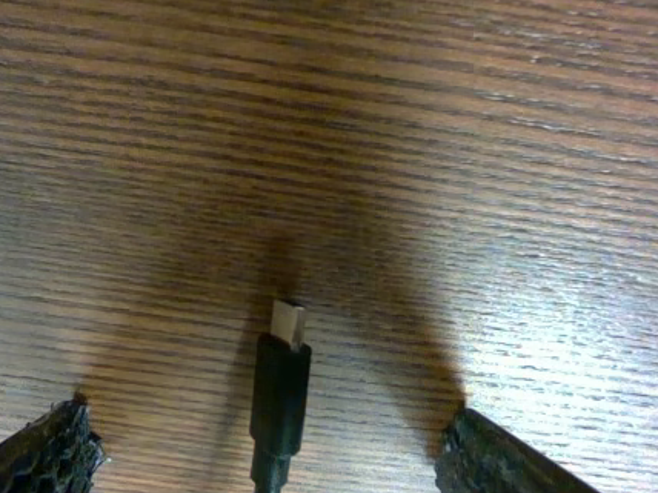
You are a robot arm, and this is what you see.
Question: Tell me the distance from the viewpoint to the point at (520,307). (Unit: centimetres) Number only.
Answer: 9.3

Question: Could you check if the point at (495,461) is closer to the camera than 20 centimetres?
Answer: Yes.

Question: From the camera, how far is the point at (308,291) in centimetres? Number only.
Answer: 8.8

